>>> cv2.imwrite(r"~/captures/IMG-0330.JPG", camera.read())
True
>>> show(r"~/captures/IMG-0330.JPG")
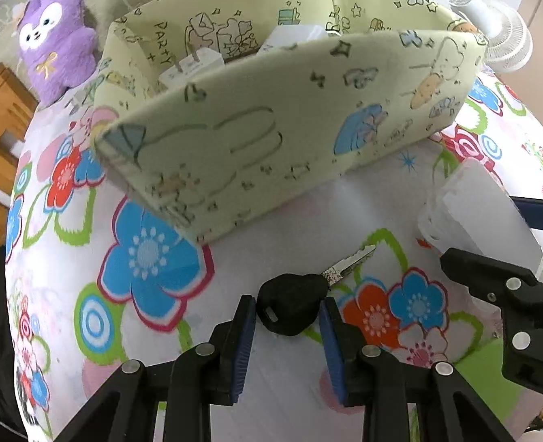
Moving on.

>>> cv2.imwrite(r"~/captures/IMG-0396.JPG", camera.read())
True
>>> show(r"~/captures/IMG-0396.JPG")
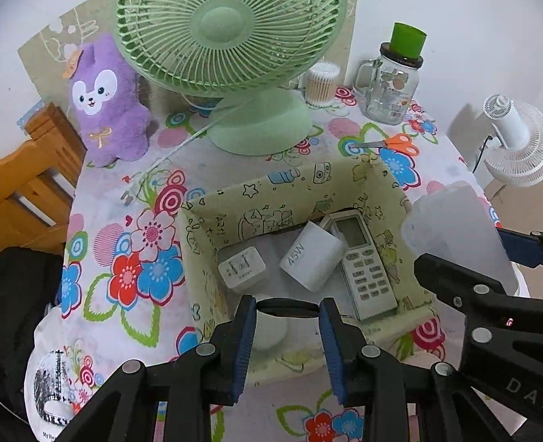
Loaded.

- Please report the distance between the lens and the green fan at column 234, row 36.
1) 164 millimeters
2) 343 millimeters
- 1
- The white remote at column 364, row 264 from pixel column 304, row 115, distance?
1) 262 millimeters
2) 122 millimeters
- 1
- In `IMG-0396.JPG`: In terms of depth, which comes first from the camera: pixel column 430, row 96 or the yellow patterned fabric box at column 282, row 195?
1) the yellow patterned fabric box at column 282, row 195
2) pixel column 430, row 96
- 1
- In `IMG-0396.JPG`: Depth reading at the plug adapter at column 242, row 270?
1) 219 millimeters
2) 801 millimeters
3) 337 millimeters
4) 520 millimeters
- 1
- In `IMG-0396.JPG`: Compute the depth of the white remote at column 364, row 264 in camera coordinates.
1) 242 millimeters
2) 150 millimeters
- 1
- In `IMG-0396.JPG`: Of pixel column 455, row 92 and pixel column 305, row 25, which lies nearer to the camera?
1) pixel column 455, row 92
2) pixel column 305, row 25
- 2
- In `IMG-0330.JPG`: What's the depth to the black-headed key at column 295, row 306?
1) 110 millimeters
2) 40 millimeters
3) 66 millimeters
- 1
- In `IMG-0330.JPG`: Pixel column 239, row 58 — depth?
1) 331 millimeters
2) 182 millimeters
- 2
